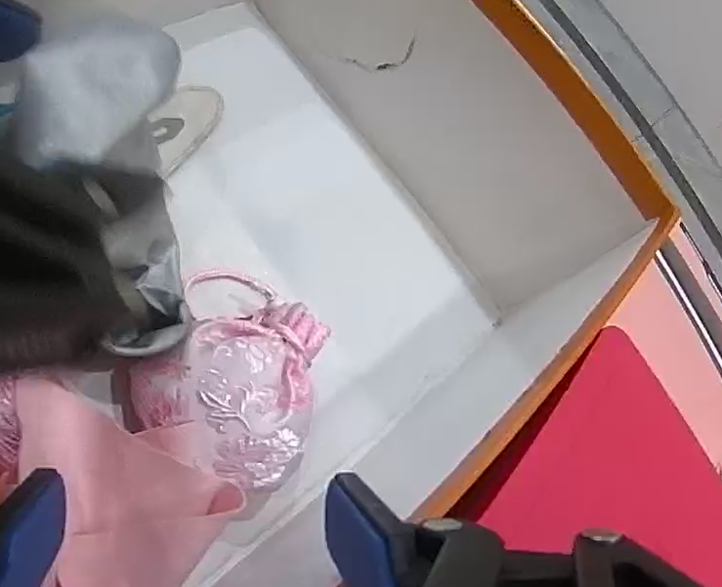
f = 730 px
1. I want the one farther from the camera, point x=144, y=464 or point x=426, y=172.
Point x=426, y=172, it's more distant.
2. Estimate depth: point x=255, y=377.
I'd say 23.3 cm.
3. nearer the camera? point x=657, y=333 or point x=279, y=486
Pretty sure it's point x=279, y=486.
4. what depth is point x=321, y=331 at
I'd estimate 25.7 cm.
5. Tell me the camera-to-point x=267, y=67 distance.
It's 33.2 cm away.
